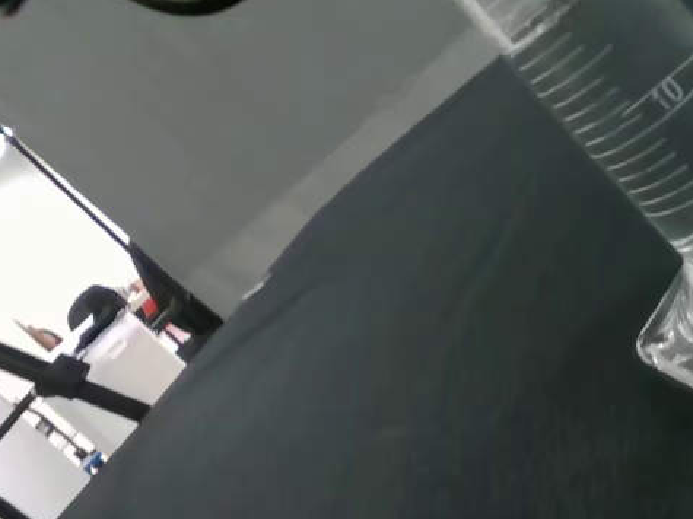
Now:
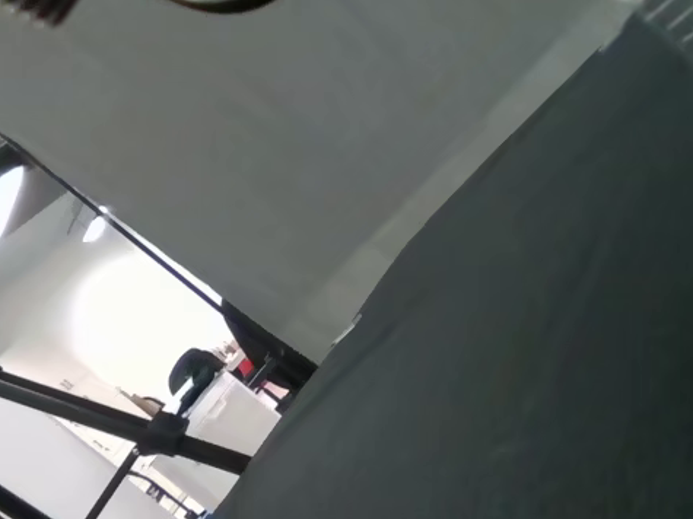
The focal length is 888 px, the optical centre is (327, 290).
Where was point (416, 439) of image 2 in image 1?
[311, 417]
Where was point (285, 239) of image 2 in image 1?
[199, 186]
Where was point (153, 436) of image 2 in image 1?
[53, 379]
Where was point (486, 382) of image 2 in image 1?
[379, 372]
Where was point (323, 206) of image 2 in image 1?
[240, 157]
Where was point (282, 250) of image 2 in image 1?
[195, 196]
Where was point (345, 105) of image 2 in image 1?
[271, 59]
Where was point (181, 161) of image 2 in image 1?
[99, 95]
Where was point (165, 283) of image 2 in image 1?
[70, 214]
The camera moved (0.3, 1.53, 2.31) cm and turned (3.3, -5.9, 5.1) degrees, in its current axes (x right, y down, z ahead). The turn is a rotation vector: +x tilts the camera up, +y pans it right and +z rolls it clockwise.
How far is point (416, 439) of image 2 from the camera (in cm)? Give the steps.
Same point in image 1: (311, 417)
Lens distortion: small
Without the rotation = (311, 417) rotated by (-3.3, 5.9, -5.1) degrees = (417, 467)
Shift in y = 467 - 439 = 28 px
Pixels from centre = 467 - 290 = 177 px
Depth = (focal length × move down - pixels from centre × move ahead) / shift = (888 × 1.53 - 177 × 2.31) / 28 = (1358.64 - 408.87) / 28 = 949.77 / 28 = 33.9 cm
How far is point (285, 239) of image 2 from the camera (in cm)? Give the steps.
Same point in image 1: (199, 186)
Lens distortion: small
Without the rotation = (199, 186) rotated by (-3.3, 5.9, -5.1) degrees = (285, 246)
Shift in y = 246 - 239 = 7 px, too small to triangulate
Depth ≈ 204.3 cm
